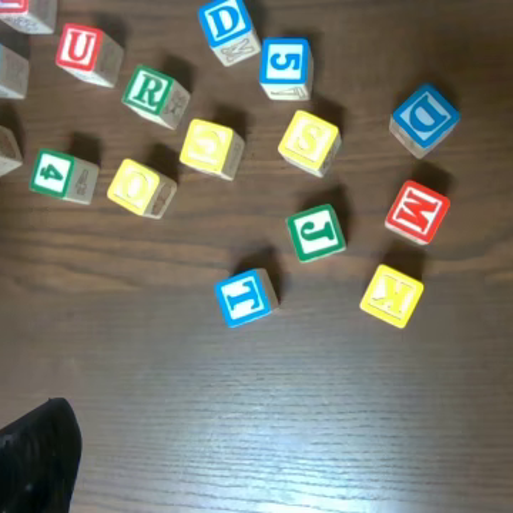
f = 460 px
Operator: Wiping the photo from its left edge toward its right edge, which gets reached sooner, the green-R wooden cube seen at column 157, row 99 or the yellow block seen at column 395, row 291?
Robot: The green-R wooden cube
Operator: Taking image rows numbered from the bottom, is the row of the yellow block seen at column 395, row 291 minus the row of the green-R wooden cube seen at column 157, row 99 positive or negative?
Robot: Negative
Operator: In a Ken Burns effect going from the green-R wooden cube seen at column 157, row 99 to the blue-lettered cube seen at column 247, row 297, does the view drift left or right?
Robot: Right
Operator: If this photo were flipped left to right, would the yellow block seen at column 395, row 291 appear to the left or right of the blue-lettered cube seen at column 247, row 297?
Robot: Left
